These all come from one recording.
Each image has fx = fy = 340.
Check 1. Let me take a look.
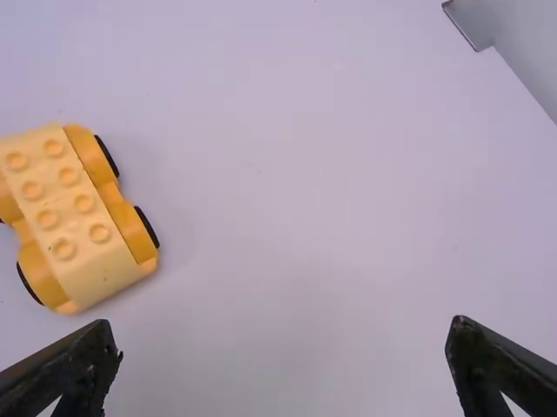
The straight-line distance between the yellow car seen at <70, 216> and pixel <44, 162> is 1.1 inches.
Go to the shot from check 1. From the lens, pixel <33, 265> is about 6.0 inches away.
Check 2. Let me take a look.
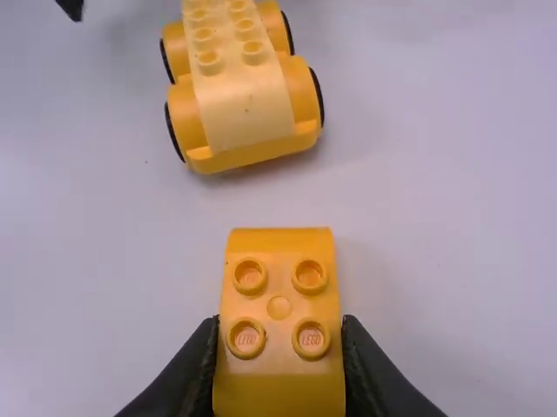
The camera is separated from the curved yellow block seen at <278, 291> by 3.6 inches.
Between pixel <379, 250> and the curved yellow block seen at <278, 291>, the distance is 1.9 inches.
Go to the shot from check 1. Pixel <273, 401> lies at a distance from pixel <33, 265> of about 5.6 inches.
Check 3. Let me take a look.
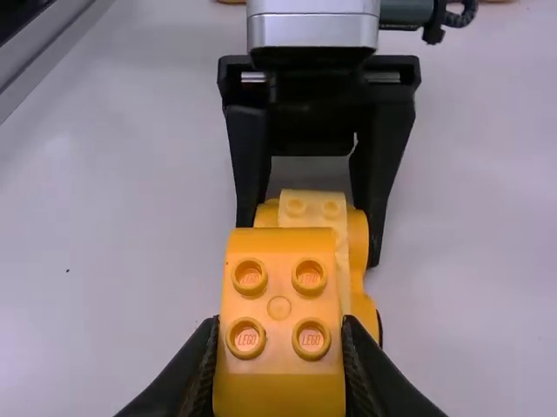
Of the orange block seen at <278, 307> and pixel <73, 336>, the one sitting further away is pixel <73, 336>.
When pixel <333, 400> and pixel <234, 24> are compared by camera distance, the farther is pixel <234, 24>.
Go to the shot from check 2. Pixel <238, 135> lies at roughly 4.9 inches from the camera.
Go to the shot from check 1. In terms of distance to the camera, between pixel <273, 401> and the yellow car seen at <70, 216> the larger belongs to pixel <273, 401>.
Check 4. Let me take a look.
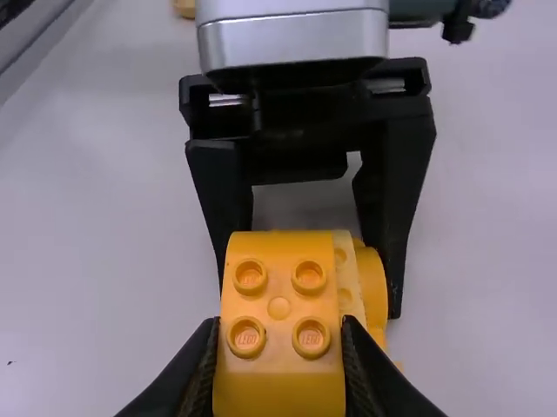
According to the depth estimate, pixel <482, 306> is 6.0 inches from the camera.
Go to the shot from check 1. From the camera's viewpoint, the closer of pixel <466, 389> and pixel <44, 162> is pixel <466, 389>.
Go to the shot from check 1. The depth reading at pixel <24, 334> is 6.7 inches.
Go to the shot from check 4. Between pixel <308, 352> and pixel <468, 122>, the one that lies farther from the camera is pixel <468, 122>.
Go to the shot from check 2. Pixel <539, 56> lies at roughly 6.6 inches from the camera.
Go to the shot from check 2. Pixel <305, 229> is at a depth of 4.2 inches.
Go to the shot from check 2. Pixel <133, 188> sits 5.9 inches from the camera.
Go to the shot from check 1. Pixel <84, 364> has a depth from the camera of 3.2 inches.
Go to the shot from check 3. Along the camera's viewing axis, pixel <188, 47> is 13.7 inches out.
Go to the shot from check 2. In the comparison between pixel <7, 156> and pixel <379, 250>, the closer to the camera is pixel <379, 250>.
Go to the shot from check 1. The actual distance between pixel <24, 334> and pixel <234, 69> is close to 8.3 inches.
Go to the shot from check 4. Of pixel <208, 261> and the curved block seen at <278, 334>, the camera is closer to the curved block seen at <278, 334>.
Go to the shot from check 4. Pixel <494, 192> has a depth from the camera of 7.6 inches.
